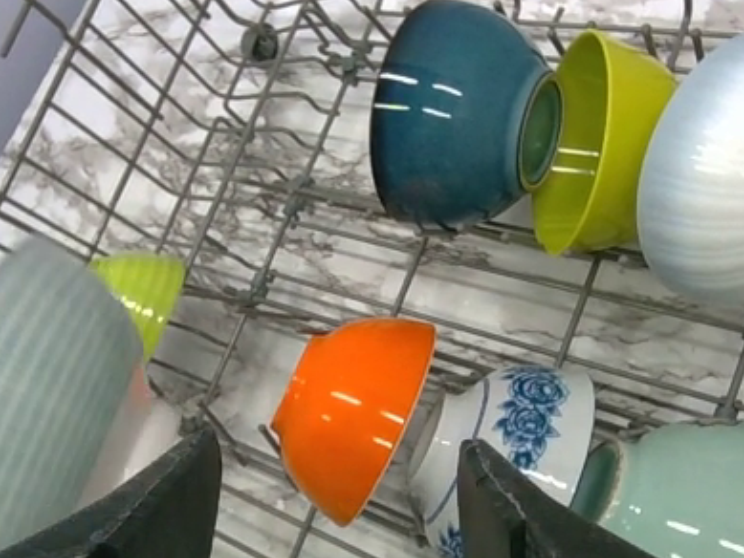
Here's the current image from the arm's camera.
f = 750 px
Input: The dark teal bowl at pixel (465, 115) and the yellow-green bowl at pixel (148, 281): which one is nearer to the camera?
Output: The dark teal bowl
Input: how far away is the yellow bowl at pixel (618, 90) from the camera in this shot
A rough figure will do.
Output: Roughly 33 centimeters
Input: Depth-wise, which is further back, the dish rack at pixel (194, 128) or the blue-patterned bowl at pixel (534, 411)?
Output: The dish rack
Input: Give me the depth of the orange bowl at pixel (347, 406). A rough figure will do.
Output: Roughly 36 centimeters
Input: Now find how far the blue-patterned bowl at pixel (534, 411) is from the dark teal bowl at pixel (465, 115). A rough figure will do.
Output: Roughly 15 centimeters
